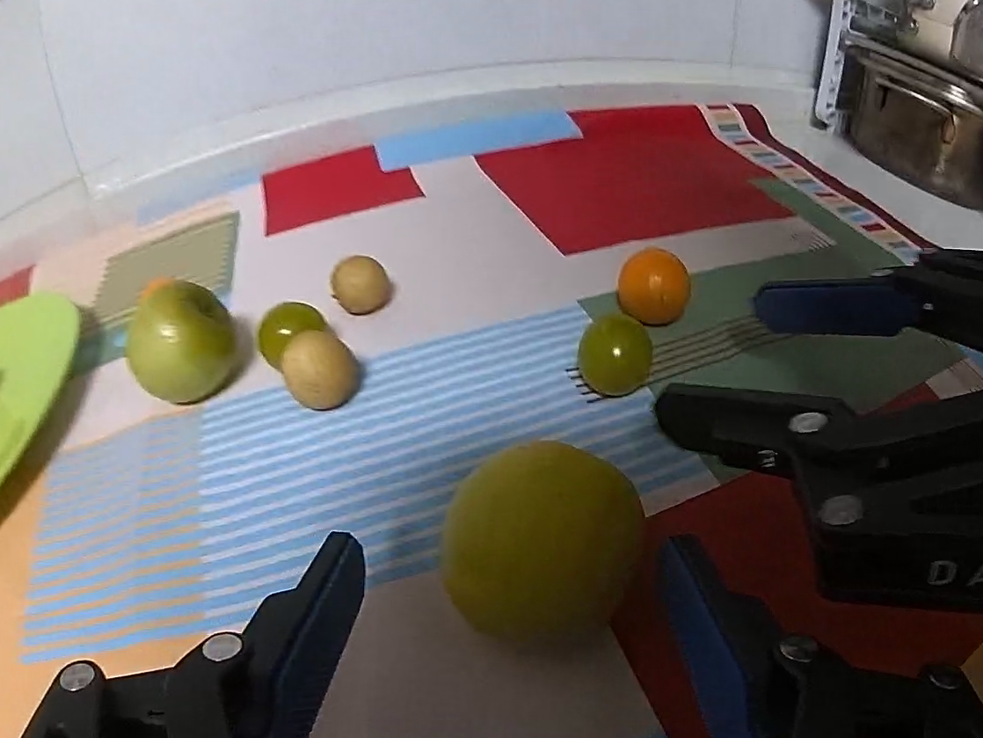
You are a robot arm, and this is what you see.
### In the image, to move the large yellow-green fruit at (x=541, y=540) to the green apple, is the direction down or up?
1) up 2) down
1

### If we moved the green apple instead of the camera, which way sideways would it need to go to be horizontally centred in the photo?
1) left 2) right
2

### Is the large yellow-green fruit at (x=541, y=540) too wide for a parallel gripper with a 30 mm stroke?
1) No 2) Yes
2

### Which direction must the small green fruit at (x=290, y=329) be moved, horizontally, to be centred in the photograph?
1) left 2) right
2

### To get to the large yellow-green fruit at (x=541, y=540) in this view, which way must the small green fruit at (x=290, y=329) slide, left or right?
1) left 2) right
2

